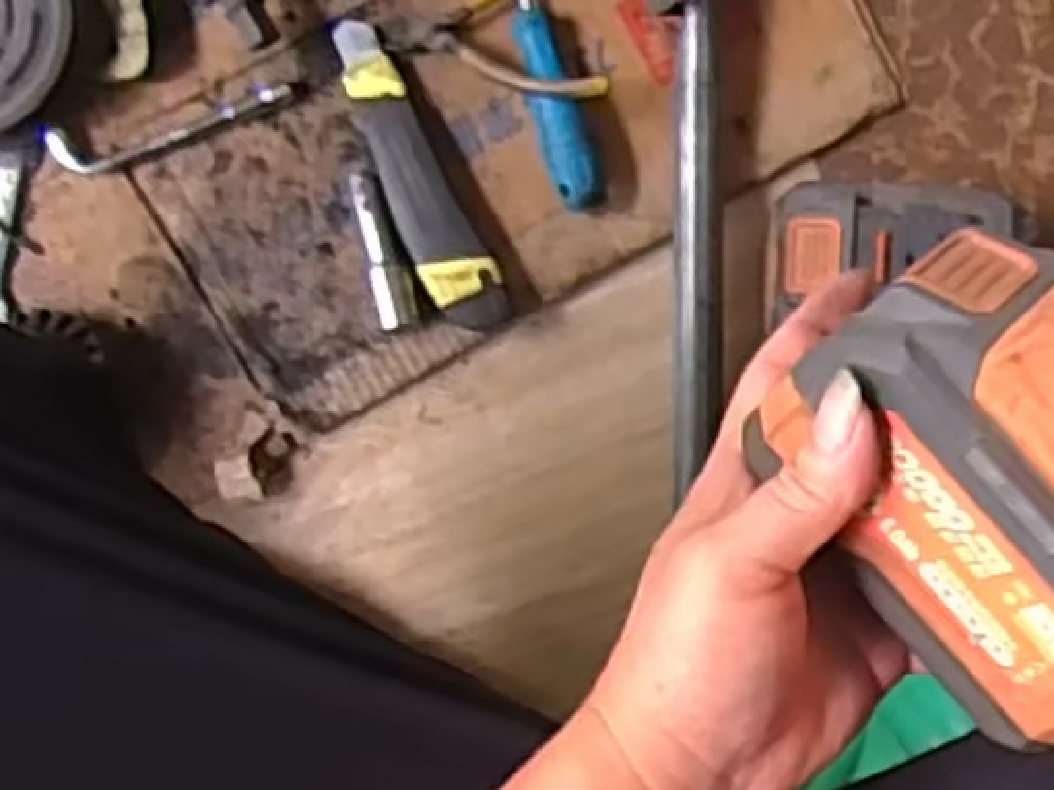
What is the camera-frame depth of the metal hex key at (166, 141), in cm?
65.2
